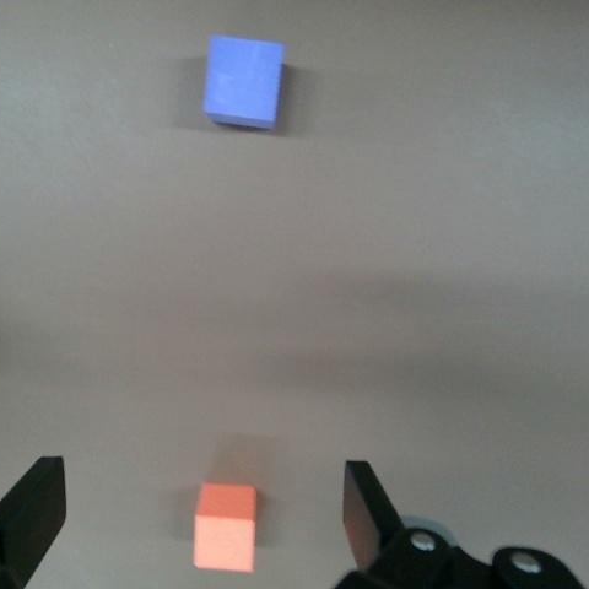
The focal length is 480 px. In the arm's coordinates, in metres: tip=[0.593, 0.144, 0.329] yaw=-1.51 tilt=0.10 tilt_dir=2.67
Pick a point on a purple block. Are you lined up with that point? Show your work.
Purple block: pixel (244, 81)
Going straight down, the gripper lands at: (242, 289)
Error right in the image ≈ 0.007 m
Error up in the image ≈ 0.186 m
Image right, in the arm's axes = (cos(yaw), sin(yaw)) = (cos(-1.51), sin(-1.51)) = (0.061, -0.998)
Image up, in the arm's axes = (-sin(yaw), cos(yaw)) = (0.998, 0.061)
Move = error right * image right + error up * image up = 0.007 * (0.061, -0.998) + 0.186 * (0.998, 0.061) = (0.186, 0.004) m
New position = tip + move = (0.593, 0.144) + (0.186, 0.004) = (0.779, 0.148) m
Length of the move = sqrt(0.186^2 + 0.004^2) = 0.186 m
Lined up (within 0.02 m)? 0.186 >= 0.02, so no
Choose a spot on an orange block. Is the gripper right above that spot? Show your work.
Orange block: pixel (225, 544)
Going straight down, the gripper lands at: (242, 289)
Error right in the image ≈ -0.020 m
Error up in the image ≈ -0.263 m
Image right, in the arm's axes = (cos(yaw), sin(yaw)) = (cos(-1.51), sin(-1.51)) = (0.061, -0.998)
Image up, in the arm's axes = (-sin(yaw), cos(yaw)) = (0.998, 0.061)
Move = error right * image right + error up * image up = -0.020 * (0.061, -0.998) + (-0.263) * (0.998, 0.061) = (-0.264, 0.004) m
New position = tip + move = (0.593, 0.144) + (-0.264, 0.004) = (0.329, 0.148) m
Length of the move = sqrt((-0.264)^2 + 0.004^2) = 0.264 m
Lined up (within 0.02 m)? 0.264 >= 0.02, so no
